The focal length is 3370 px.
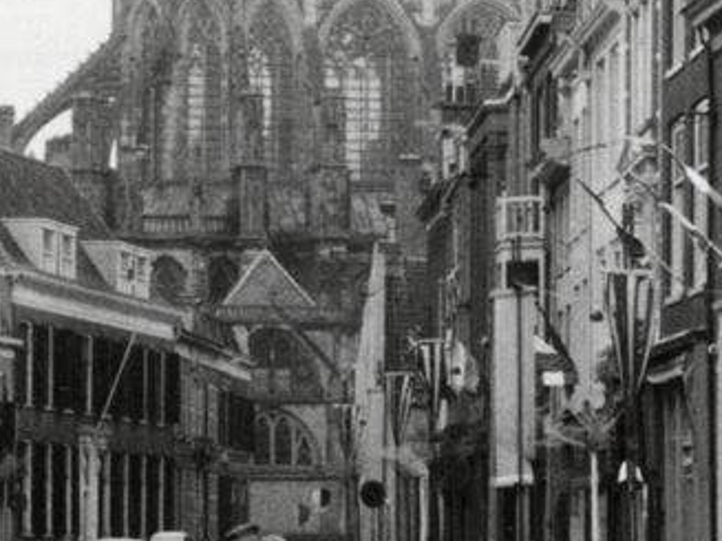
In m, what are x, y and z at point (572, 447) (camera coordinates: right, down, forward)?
(3.34, 2.79, 53.42)

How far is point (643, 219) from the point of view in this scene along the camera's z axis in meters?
52.8

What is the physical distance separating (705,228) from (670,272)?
2.70 meters

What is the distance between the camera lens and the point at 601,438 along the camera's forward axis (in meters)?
45.9

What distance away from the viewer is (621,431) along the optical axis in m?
50.5

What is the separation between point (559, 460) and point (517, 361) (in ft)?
9.27

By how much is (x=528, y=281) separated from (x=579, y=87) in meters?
7.16

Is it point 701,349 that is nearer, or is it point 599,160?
point 701,349

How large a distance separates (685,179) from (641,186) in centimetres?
230

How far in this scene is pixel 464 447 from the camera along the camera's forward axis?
248 ft

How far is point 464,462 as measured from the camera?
7280 centimetres

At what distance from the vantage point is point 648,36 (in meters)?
53.5

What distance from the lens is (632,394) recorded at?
42.5 metres

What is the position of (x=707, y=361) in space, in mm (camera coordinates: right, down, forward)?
(4771, 1248, 46769)

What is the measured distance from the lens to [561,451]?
5457 cm

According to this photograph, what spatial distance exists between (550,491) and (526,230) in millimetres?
18532

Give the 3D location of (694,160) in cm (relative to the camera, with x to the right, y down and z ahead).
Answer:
(470, -156, 4792)

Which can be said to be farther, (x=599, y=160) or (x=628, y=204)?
(x=599, y=160)

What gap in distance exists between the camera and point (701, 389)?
4711cm

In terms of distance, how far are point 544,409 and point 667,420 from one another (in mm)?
13013
